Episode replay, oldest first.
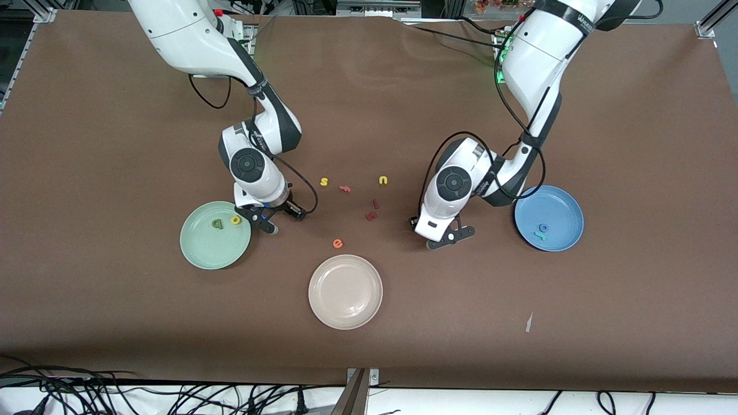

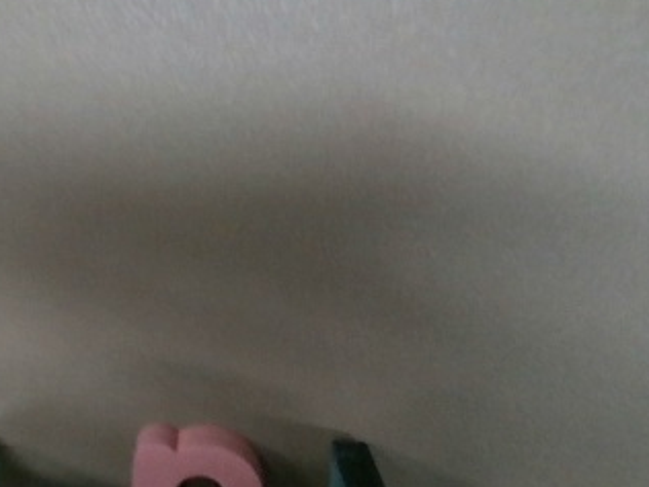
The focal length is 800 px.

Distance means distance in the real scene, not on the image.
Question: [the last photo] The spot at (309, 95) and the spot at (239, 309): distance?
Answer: Roughly 42 mm

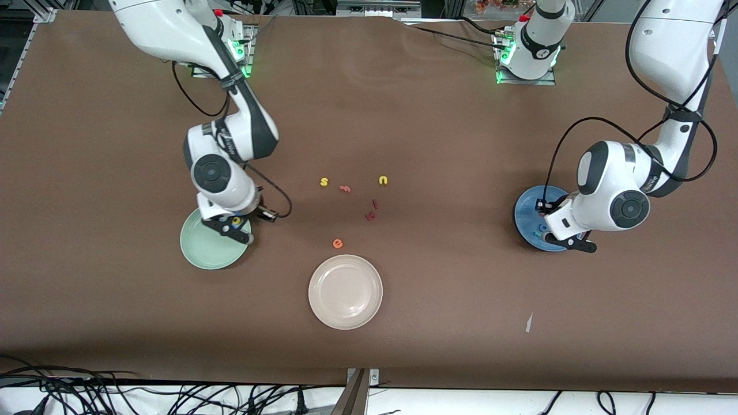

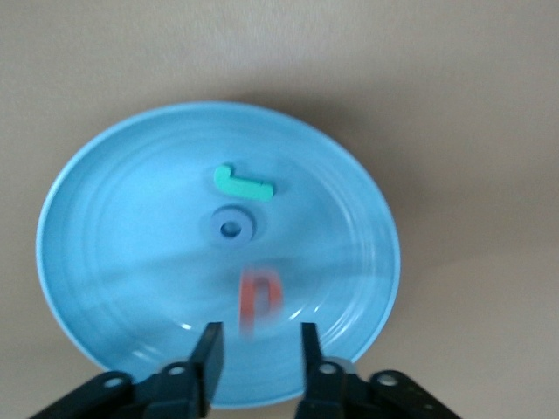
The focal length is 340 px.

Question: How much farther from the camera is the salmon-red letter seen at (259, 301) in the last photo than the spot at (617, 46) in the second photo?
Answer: 70 mm

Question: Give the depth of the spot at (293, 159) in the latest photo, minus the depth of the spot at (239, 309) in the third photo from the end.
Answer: 26 mm

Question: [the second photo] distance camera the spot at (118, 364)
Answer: Roughly 151 mm

